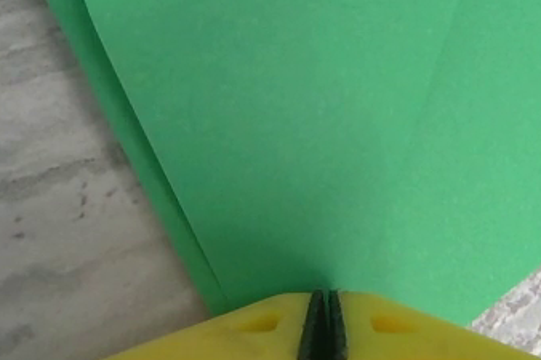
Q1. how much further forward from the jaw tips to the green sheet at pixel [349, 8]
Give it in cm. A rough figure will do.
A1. 2 centimetres

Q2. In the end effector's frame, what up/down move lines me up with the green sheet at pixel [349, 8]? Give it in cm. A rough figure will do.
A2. up 4 centimetres

